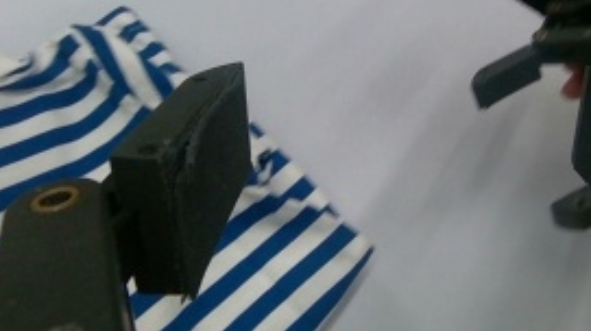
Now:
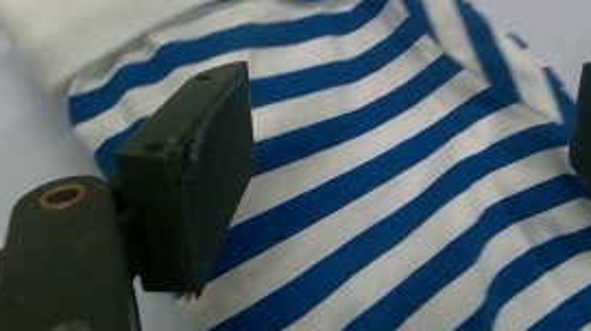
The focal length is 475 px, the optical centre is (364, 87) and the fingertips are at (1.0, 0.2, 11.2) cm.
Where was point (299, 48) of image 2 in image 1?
[20, 125]
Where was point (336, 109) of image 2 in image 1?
[57, 162]
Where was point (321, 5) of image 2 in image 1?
[41, 89]
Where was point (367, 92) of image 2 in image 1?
[88, 144]
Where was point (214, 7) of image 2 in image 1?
out of view
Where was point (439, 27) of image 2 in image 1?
[136, 87]
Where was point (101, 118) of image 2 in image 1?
out of view
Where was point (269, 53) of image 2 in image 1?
out of view
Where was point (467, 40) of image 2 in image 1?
[156, 92]
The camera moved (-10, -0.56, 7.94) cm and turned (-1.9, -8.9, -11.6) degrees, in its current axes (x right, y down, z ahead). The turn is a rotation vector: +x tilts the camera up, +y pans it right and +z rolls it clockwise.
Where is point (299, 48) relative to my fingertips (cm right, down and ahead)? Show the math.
In image 1: (20, 125)
Lens distortion: small
With the camera's turn undone = (20, 125) rotated by (1.9, 8.9, 11.6) degrees = (122, 50)
Parallax in x = 122 - 299 = -177 px
Pixels from centre = 122 - 364 = -242 px
Depth = (focal length * move right - pixels from centre * move ahead) / parallax = (475 * (-10) - (-242) * 7.94) / (-177) = (-4750 - (-1921.48)) / (-177) = -2828.52 / (-177) = 16.0 cm
Right of the camera = (x - centre x) * depth / focal length = (299 - 364) * 16.0 / 475 = -2.2 cm
Down from the camera = (y - centre y) * depth / focal length = (48 - 87) * 16.0 / 475 = -1.3 cm
Offset = (right, down, depth) - fingertips = (-2.2, -1.3, 16.0) - (1.0, 0.2, 11.2) = (-3.2, -1.5, 4.8) cm
Between the fingers? no
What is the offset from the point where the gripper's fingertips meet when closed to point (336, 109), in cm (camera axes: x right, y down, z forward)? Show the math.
In image 1: (57, 162)
Lens distortion: small
With the camera's turn undone = (57, 162) rotated by (1.9, 8.9, 11.6) degrees = (147, 90)
Parallax in x = 147 - 336 = -189 px
Pixels from centre = 147 - 364 = -217 px
Depth = (focal length * move right - pixels from centre * move ahead) / parallax = (475 * (-10) - (-217) * 7.94) / (-189) = (-4750 - (-1722.98)) / (-189) = -3027.02 / (-189) = 16.0 cm
Right of the camera = (x - centre x) * depth / focal length = (336 - 364) * 16.0 / 475 = -0.9 cm
Down from the camera = (y - centre y) * depth / focal length = (109 - 87) * 16.0 / 475 = 0.7 cm
Offset = (right, down, depth) - fingertips = (-0.9, 0.7, 16.0) - (1.0, 0.2, 11.2) = (-1.9, 0.5, 4.8) cm
Between the fingers? no
